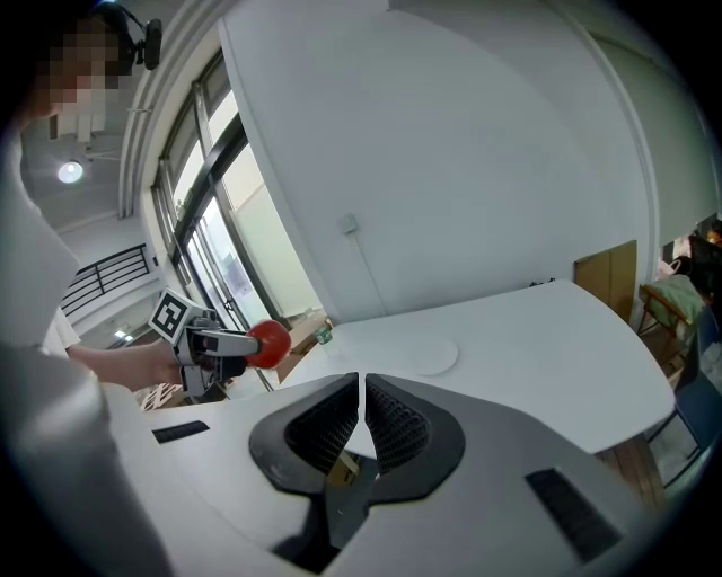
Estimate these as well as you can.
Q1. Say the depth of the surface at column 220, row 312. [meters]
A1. 2.128

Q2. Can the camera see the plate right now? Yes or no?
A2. Yes

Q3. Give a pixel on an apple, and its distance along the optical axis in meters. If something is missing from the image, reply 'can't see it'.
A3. column 267, row 343, 0.219 metres

